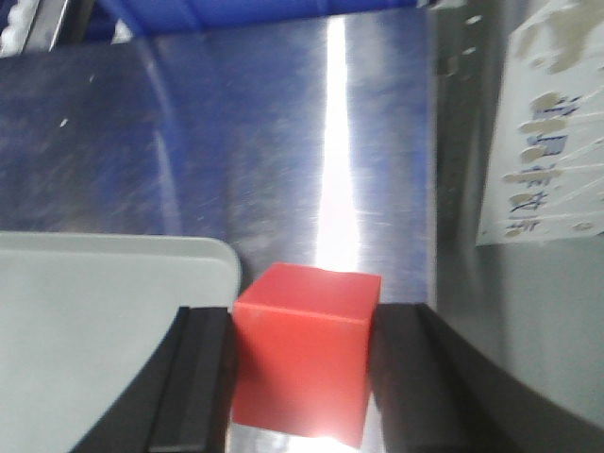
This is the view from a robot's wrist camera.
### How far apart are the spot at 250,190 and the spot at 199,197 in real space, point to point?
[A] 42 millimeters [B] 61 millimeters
[A]

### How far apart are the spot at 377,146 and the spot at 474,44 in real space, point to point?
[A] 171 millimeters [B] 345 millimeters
[B]

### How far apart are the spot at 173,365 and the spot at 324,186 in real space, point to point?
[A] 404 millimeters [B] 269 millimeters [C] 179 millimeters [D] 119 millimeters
[B]

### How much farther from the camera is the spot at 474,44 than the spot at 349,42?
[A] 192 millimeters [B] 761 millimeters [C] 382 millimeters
[A]

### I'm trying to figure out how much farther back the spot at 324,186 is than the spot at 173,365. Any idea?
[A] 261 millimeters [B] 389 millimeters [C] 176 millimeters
[A]

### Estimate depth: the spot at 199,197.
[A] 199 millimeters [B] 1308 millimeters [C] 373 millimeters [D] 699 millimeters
[C]

